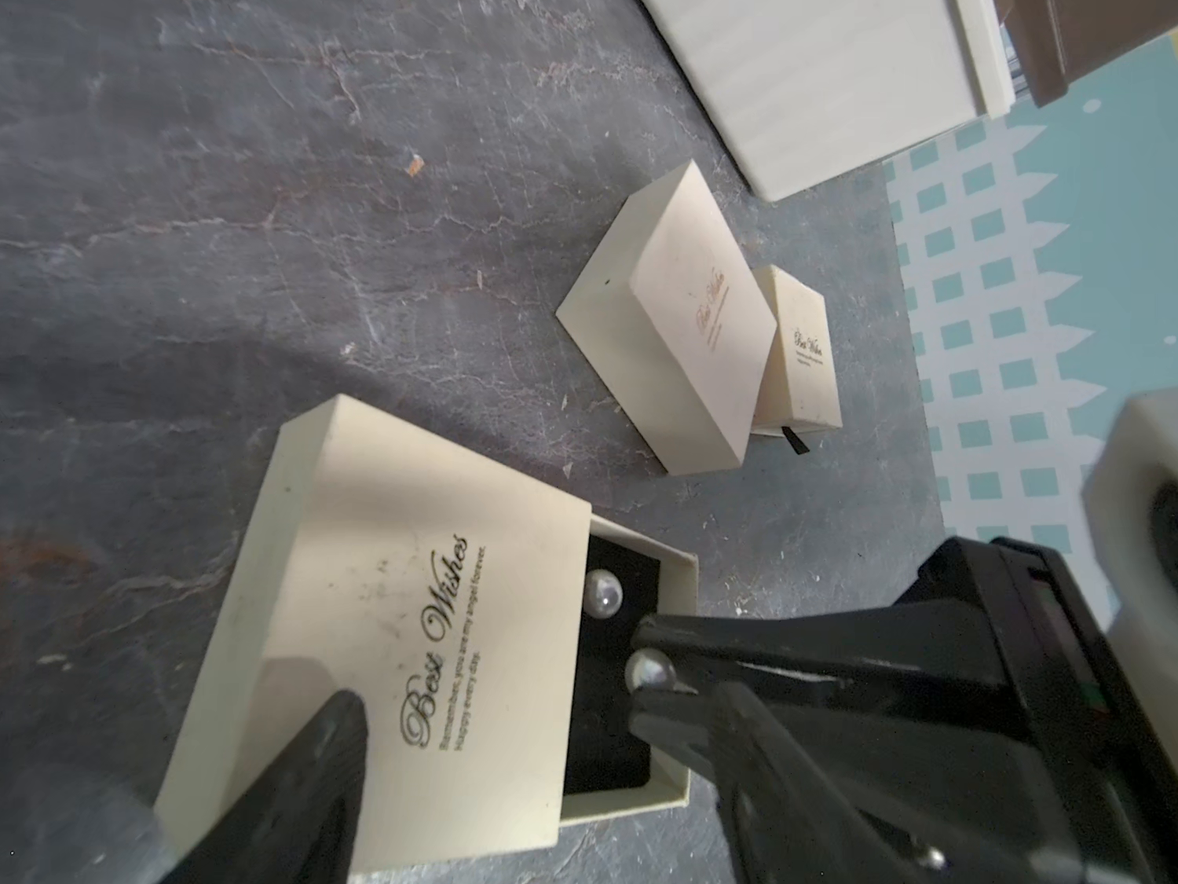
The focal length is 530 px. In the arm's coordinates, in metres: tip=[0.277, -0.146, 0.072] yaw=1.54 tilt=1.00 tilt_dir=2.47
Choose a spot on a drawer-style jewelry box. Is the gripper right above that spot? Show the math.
Drawer-style jewelry box: at (426, 618)
Where the gripper would land: (450, 699)
Gap right in the image ≈ -0.007 m
Gap up in the image ≈ 0.016 m
Image right, in the arm's axes = (cos(yaw), sin(yaw)) = (cos(1.54), sin(1.54)) = (0.031, 1.000)
Image up, in the arm's axes = (-sin(yaw), cos(yaw)) = (-1.000, 0.031)
Move = gap right × image right + gap up × image up = -0.007 × (0.031, 1.000) + 0.016 × (-1.000, 0.031) = (-0.016, -0.007) m
Goal = tip + move = (0.277, -0.146) + (-0.016, -0.007) = (0.261, -0.153) m
Distance to move = √((-0.016)² + (-0.007)²) = 0.017 m
Lined up (within 0.02 m)? 0.017 < 0.02, so yes
